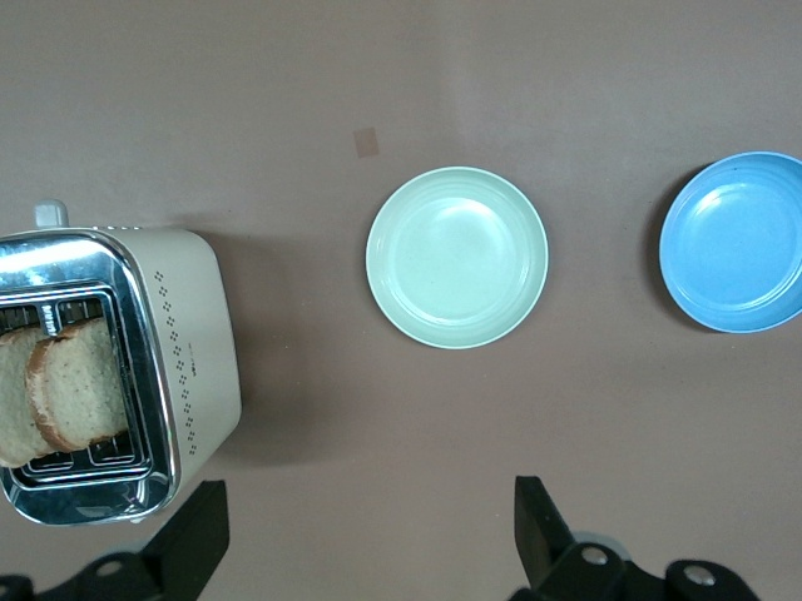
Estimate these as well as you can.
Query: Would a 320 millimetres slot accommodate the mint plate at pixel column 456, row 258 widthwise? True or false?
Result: True
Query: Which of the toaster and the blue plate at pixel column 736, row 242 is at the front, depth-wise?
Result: The toaster
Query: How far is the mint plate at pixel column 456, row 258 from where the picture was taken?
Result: 548 millimetres
